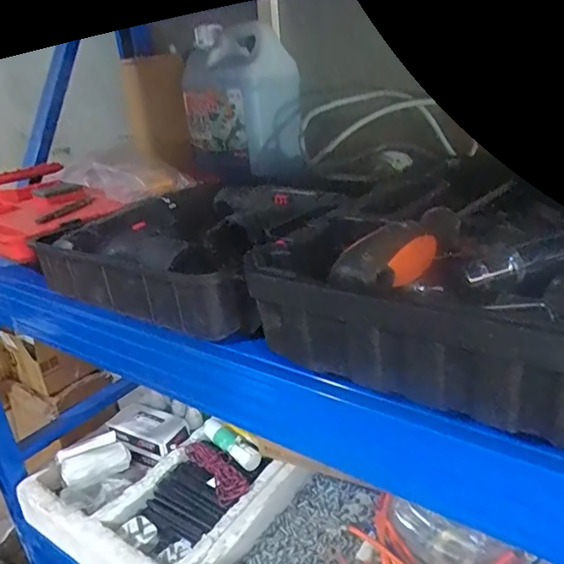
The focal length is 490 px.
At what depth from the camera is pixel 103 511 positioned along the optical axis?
0.66 m

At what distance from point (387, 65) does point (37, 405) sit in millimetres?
1081

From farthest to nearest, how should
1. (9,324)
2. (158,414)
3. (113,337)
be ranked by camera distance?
(158,414) → (9,324) → (113,337)

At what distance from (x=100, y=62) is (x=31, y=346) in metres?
0.66

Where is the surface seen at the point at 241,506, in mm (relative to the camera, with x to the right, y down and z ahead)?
(-54, 293, 642)

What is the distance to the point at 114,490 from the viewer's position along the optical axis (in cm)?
68.0

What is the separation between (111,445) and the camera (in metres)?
0.76

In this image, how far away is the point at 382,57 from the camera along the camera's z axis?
2.365 feet

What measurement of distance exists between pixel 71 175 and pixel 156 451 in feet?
1.38

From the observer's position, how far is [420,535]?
0.57 metres

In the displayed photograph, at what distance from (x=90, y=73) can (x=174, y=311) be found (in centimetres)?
64.4

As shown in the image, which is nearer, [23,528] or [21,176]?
[21,176]

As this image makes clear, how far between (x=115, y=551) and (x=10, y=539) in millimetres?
994

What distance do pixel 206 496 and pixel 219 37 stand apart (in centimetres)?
61.8

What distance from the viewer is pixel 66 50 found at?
0.68 metres

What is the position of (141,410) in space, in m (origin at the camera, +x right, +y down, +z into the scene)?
(-0.233, 0.214, 0.814)

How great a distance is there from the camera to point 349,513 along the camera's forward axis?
670mm

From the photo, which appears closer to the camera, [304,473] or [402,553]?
[402,553]

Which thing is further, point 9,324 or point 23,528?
point 23,528

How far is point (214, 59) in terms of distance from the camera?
2.048ft

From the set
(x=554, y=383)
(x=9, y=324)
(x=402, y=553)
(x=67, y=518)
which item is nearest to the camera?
(x=554, y=383)

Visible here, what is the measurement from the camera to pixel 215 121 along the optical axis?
0.62 metres

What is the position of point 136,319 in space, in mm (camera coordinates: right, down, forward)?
(-111, 29, 375)
